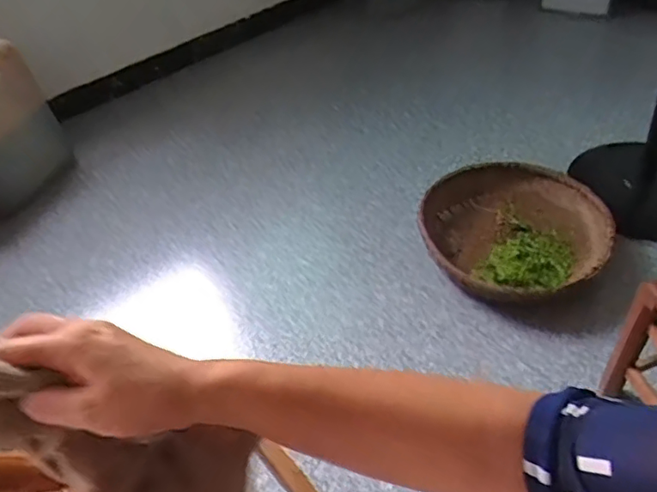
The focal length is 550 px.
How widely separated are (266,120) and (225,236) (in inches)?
21.72

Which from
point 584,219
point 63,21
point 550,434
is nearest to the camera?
point 550,434

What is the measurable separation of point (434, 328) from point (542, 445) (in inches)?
32.99

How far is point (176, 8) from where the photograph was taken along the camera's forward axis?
181.4 cm

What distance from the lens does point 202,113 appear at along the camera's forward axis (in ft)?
6.17

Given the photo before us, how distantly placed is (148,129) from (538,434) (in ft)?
5.82

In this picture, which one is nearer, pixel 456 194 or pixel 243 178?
pixel 456 194

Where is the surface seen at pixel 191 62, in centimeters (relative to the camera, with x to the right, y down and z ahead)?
(-50.5, -67.6, 201.3)

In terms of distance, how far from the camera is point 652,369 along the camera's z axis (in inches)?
37.35

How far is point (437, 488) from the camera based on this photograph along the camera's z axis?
0.34m

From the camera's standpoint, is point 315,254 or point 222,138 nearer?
point 315,254

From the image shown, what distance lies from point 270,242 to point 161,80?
987mm

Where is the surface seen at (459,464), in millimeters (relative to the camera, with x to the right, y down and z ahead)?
(78, 131, 329)

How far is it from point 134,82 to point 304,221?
0.97 m

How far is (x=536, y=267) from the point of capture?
115.2cm

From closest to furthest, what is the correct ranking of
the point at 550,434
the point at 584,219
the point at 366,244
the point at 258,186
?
the point at 550,434 → the point at 584,219 → the point at 366,244 → the point at 258,186

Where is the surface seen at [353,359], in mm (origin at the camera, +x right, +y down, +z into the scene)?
(51, 230, 1115)

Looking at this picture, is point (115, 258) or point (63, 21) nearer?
point (115, 258)

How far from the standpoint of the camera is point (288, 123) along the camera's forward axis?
1.78 metres

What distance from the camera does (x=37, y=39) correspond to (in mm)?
1740

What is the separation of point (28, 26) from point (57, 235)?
722 millimetres

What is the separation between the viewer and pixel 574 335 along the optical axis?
1058mm

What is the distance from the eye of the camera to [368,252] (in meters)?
1.32
